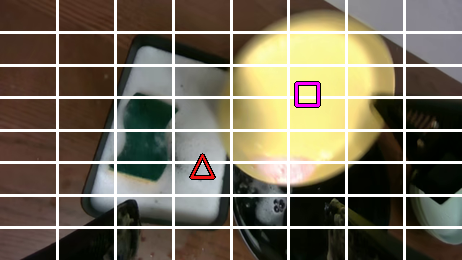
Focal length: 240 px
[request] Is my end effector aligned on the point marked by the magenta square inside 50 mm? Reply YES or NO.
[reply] NO.
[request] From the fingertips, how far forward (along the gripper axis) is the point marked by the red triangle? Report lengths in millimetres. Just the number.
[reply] 231
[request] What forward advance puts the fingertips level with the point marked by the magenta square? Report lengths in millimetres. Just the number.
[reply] 159
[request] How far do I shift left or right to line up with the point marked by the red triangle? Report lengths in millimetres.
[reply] left: 47
